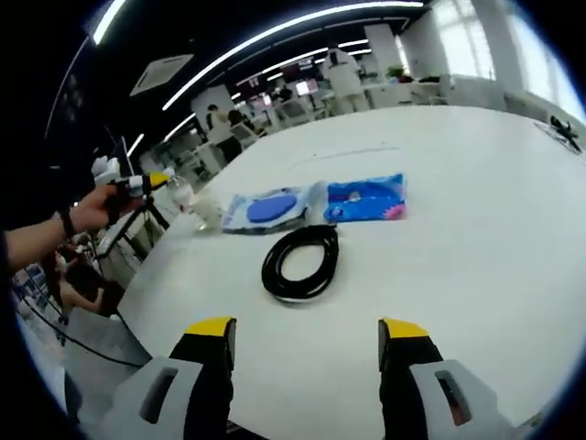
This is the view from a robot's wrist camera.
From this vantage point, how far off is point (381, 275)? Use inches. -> 7.8in.
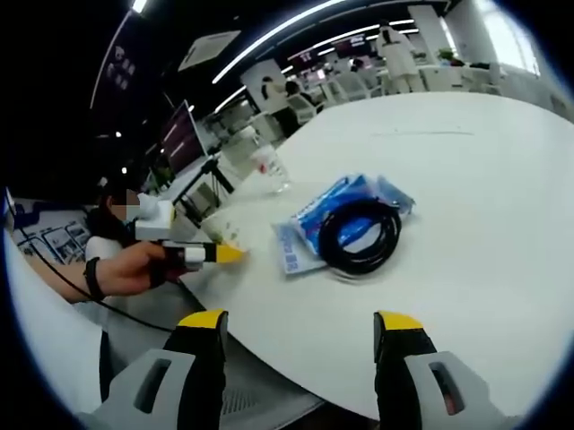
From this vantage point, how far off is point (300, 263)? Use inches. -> 10.4in.
